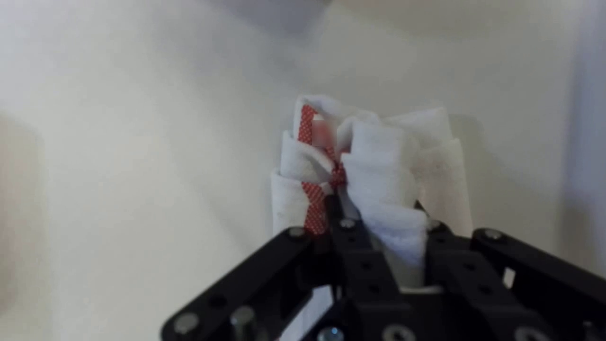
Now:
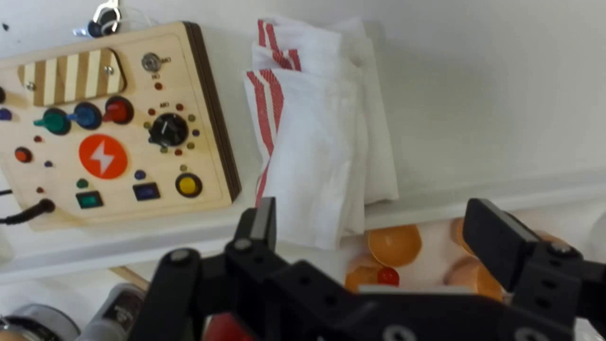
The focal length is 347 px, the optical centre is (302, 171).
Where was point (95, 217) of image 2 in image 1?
out of view
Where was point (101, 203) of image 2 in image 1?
out of view
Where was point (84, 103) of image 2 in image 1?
out of view
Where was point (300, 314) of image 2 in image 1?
on the gripper
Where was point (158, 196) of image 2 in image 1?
out of view
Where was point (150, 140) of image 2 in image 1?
out of view
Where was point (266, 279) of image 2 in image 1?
on the gripper
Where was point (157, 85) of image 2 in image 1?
out of view
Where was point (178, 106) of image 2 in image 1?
out of view
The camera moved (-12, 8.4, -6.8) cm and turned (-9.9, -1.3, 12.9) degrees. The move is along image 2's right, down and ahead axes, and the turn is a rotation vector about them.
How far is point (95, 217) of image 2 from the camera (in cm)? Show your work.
Match in image 1: out of view, so can't triangulate
Depth ≈ 30.8 cm
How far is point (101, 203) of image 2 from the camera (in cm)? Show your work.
Match in image 1: out of view, so can't triangulate
Depth ≈ 30.0 cm
